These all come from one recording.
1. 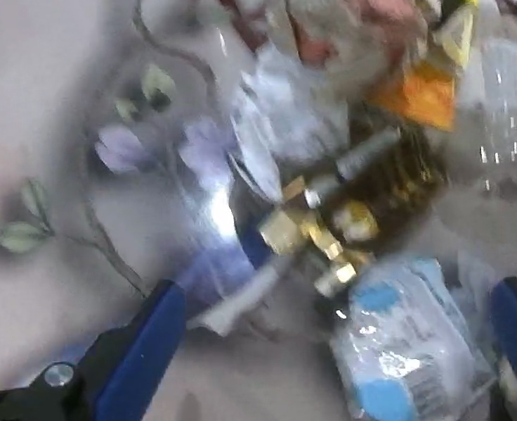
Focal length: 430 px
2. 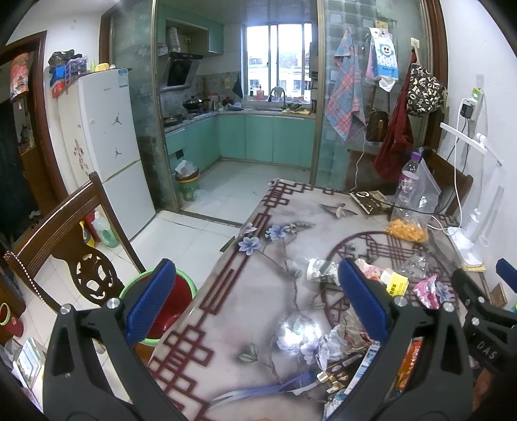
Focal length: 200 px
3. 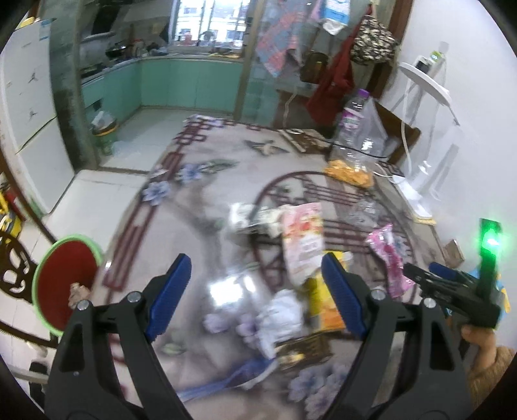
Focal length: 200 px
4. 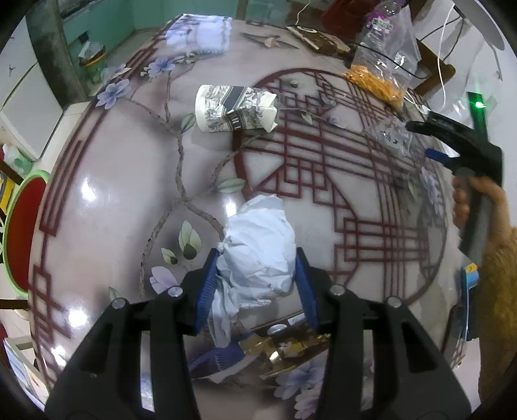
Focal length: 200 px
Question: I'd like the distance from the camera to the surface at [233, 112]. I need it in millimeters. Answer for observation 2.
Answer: The depth is 2638 mm.

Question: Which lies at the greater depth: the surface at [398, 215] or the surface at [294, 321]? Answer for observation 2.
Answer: The surface at [398, 215] is further.

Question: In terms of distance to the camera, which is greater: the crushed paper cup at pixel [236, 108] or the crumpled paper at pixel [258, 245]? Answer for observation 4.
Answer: Probably the crushed paper cup.

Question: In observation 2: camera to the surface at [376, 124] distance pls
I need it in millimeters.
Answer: That's 903 mm.

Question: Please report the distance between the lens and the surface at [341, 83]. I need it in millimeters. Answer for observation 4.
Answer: 321 mm or so.

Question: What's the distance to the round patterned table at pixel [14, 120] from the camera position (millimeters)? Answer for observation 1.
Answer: Roughly 227 mm from the viewpoint.

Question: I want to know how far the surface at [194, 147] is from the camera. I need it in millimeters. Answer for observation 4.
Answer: Looks like 200 mm.

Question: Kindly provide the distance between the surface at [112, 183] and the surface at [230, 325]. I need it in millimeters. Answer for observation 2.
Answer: roughly 1508 mm

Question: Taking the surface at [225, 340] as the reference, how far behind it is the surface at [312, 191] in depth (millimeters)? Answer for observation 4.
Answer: Depth difference is 118 mm.

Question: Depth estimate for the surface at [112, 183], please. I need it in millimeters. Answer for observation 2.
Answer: Roughly 1278 mm from the viewpoint.

